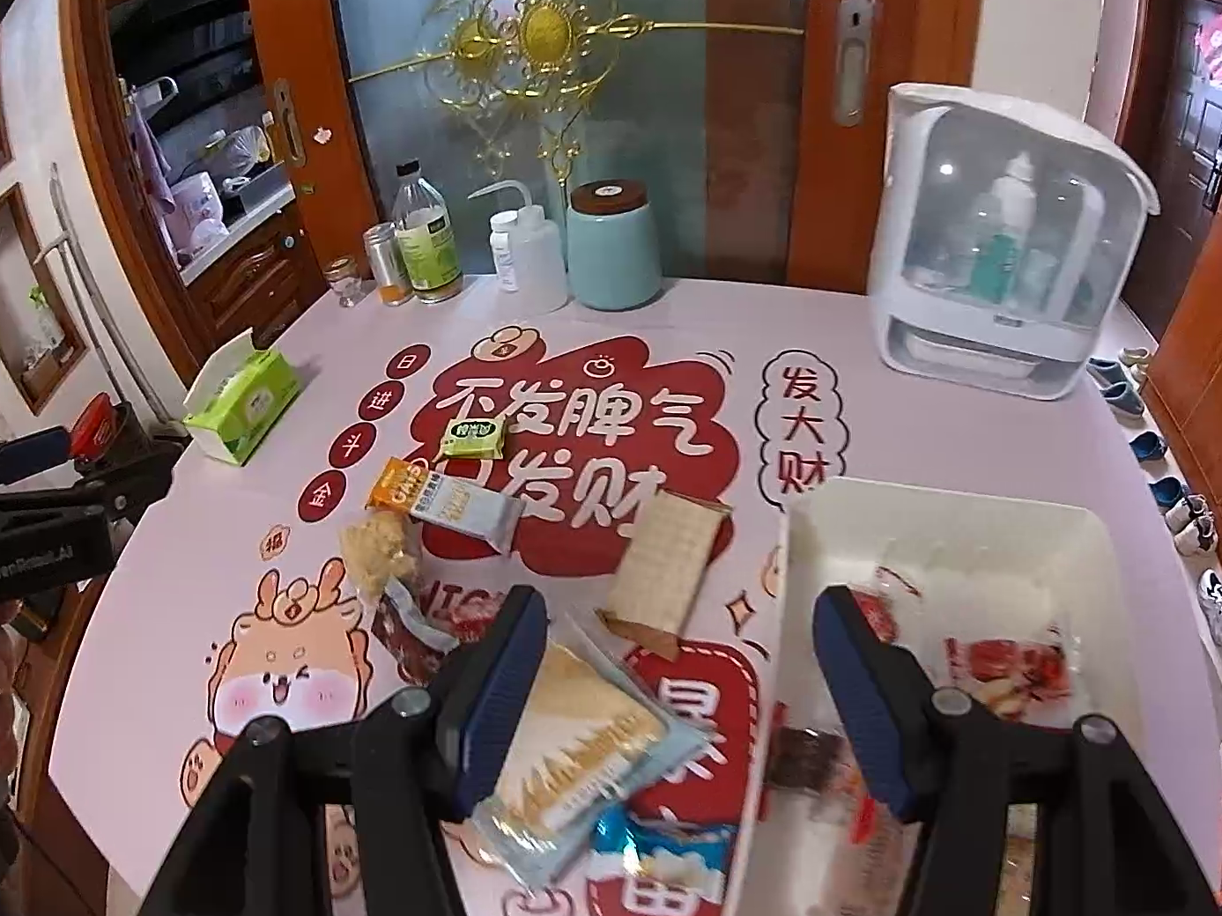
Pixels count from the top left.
Q1. If you slide a sheet of paper down over the printed photo from its top edge, which of the tan wafer pack at pixel (664, 563) or the teal canister gets hidden first? Format: JSON
A1. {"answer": "the teal canister"}

Q2. Which edge should a side-to-side scan start from, right or left, if the pale cracker pack at pixel (376, 550) is meant to come after the teal canister? Format: JSON
A2. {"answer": "right"}

Q3. Using a depth slice that isolates whichever of the pale cracker pack at pixel (376, 550) and the teal canister is nearer, would the slice exclude the teal canister? Format: JSON
A3. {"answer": "yes"}

Q4. Suppose a coordinate system puts the dark red packet at pixel (415, 631) at a lower x than the tan wafer pack at pixel (664, 563). Toward which image side, right or left, does x increase? Format: JSON
A4. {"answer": "right"}

Q5. An instruction says 'move ___ from the tan wafer pack at pixel (664, 563) to reach the green packet at pixel (474, 436)' in the camera's view. Which word would make it wrong, left or right? Format: JSON
A5. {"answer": "right"}

Q6. Suppose the picture is spun 180°: on which side of the blue packet at pixel (669, 851) does the orange-and-white bar land, left or right? Format: JSON
A6. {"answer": "right"}

